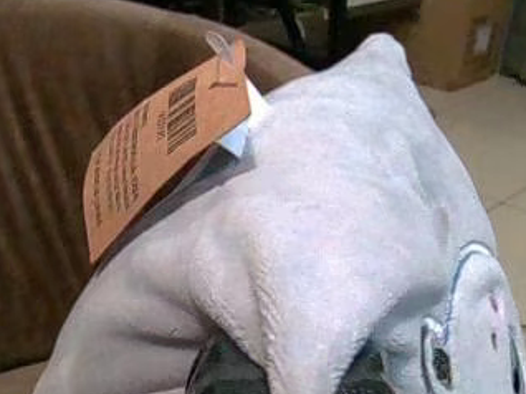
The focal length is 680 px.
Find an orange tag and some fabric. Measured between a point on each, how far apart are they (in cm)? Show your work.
Orange tag: pixel (146, 149), depth ≈ 15.4 cm
Fabric: pixel (344, 234), depth ≈ 10.1 cm
Difference in the image plane ≈ 4.3 cm
Depth difference = 15.4 - 10.1 = 5.3 cm
Distance = sqrt(difference in the image plane^2 + depth difference^2) = sqrt(4.3^2 + 5.3^2) = 6.8 cm
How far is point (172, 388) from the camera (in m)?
0.12
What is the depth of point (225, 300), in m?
0.09
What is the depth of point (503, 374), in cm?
15.2
